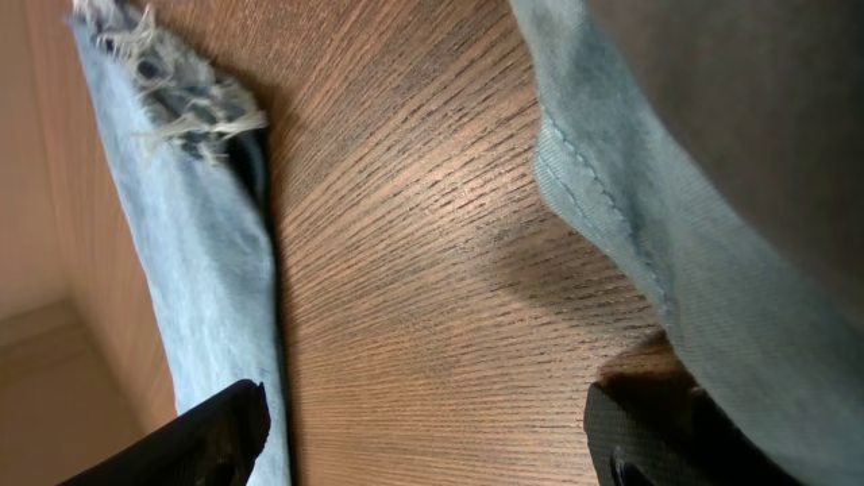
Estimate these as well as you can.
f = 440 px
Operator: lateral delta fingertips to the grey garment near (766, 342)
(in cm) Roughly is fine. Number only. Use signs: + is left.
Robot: -5
